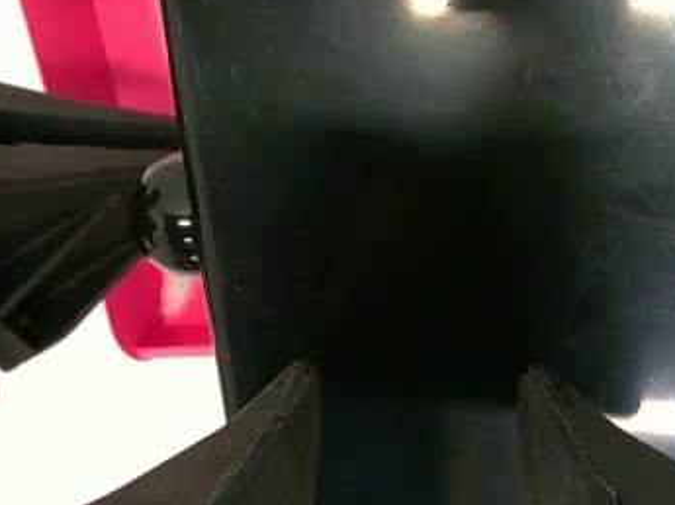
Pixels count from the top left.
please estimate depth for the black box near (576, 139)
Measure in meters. 0.133 meters.
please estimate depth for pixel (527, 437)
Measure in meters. 0.132 meters.
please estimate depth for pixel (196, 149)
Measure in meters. 0.148 meters.
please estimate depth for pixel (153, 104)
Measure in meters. 0.336 meters.
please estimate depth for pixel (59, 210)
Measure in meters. 0.218 meters.
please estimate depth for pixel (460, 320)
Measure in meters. 0.148 meters.
